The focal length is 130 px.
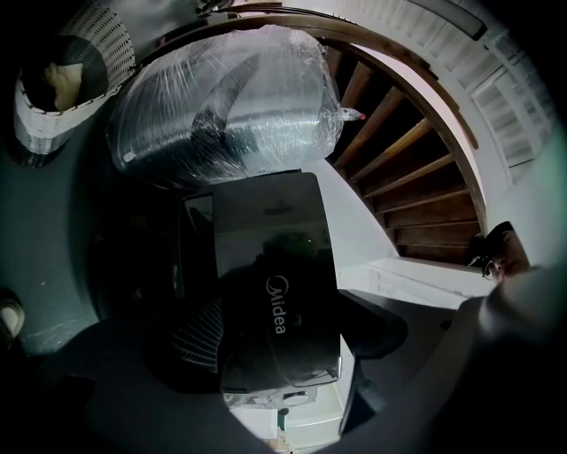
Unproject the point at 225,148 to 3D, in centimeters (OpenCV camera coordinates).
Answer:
(-20.1, -27.3, 41.5)

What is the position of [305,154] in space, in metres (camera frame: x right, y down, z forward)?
(0.099, -0.306, 0.533)

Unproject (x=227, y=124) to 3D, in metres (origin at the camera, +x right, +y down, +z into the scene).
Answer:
(-0.166, -0.306, 0.331)

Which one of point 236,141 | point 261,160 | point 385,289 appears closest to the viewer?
point 236,141

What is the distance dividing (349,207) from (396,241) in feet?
2.837

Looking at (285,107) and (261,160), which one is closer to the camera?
(285,107)

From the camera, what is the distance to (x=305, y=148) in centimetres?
48.3

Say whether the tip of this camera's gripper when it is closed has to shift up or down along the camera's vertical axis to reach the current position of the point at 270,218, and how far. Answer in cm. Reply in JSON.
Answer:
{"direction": "up", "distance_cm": 5.9}

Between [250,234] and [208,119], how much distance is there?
1.393ft

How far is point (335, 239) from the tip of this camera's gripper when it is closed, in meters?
1.696

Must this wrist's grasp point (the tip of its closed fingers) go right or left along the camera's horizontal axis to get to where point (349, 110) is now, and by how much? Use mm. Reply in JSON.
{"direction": "right", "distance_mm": 320}

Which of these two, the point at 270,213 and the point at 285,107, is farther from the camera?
the point at 285,107

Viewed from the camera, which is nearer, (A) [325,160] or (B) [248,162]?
(B) [248,162]

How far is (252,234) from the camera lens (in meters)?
0.096

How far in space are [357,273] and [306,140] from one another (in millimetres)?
3139

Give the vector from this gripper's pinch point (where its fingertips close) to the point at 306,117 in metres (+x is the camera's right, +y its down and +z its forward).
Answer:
(0.070, -0.393, 0.239)

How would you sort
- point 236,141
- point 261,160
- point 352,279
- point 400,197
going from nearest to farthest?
point 236,141 < point 261,160 < point 400,197 < point 352,279

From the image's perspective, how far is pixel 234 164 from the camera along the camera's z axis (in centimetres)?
53.4

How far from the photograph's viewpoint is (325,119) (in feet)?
1.176

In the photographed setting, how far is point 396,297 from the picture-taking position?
1.677m

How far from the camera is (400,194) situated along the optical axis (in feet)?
3.611

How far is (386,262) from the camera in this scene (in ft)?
5.642

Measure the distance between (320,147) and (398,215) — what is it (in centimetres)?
150.6

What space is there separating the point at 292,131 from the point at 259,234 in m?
0.434

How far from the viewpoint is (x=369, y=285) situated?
224.4 centimetres

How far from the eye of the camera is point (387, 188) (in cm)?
118.9

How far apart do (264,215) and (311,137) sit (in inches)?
18.28
